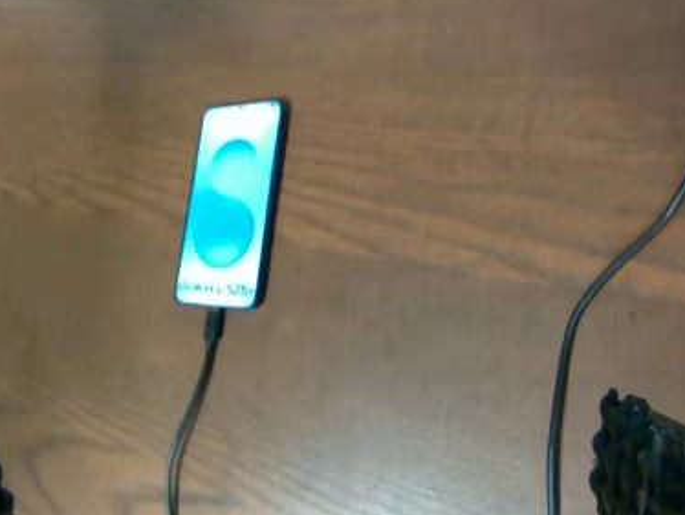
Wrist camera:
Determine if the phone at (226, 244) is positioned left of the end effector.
Yes.
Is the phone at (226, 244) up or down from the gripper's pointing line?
Down.
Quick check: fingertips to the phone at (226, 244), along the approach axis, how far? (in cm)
33.2 centimetres.
